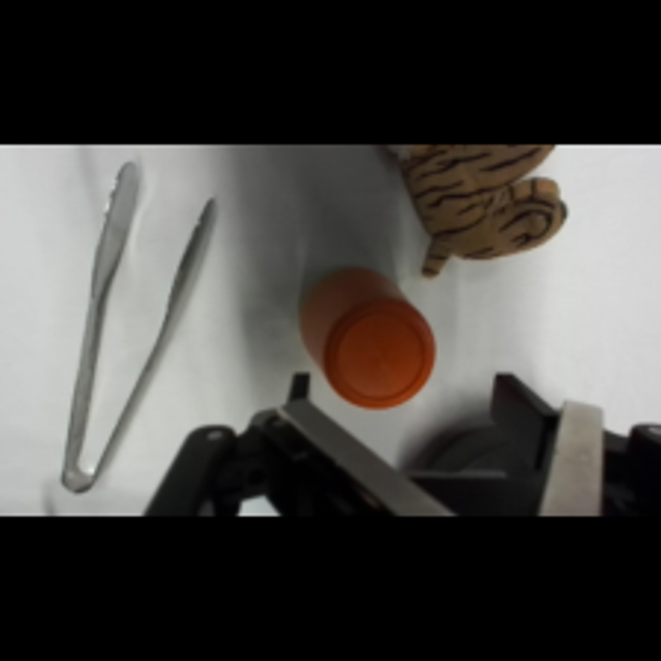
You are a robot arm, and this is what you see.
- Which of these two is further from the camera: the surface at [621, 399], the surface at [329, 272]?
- the surface at [621, 399]
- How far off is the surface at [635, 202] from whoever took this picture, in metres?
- approx. 0.28 m
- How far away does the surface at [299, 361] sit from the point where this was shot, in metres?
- approx. 0.28 m
